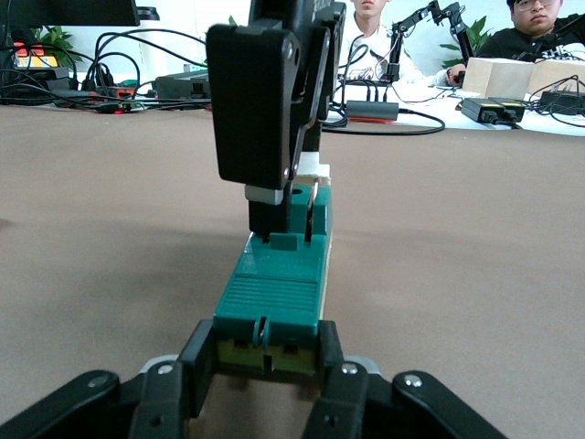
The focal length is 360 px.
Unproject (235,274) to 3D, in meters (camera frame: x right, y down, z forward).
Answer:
(-0.028, 0.024, 0.168)

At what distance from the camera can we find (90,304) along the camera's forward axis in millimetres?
191

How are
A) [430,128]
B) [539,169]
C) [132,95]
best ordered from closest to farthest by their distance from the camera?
[539,169]
[430,128]
[132,95]

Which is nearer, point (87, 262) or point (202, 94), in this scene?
point (87, 262)

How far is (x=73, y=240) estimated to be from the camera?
0.251 metres

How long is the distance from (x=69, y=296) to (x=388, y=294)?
0.589 feet

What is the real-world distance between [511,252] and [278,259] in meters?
0.172

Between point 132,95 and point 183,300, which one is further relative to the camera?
point 132,95

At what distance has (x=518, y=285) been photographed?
0.691 feet

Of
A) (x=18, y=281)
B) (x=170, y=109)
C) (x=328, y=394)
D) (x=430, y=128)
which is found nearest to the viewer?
(x=328, y=394)

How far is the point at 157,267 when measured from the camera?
8.77 inches

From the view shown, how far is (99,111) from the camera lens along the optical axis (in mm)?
650

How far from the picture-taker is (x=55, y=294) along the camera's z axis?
198 mm

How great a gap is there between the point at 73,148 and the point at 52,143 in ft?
0.154

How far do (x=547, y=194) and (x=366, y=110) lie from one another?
353mm

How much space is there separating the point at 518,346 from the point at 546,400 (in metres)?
0.029

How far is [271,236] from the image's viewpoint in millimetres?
185

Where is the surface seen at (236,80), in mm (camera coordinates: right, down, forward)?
(-23, -55, 137)

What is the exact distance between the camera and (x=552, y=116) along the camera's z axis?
68.6cm

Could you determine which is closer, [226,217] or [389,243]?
[389,243]

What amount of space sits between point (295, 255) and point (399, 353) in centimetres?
6.8

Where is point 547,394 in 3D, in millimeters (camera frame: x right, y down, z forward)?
(105, 71, 146)

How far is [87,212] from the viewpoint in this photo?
289 millimetres
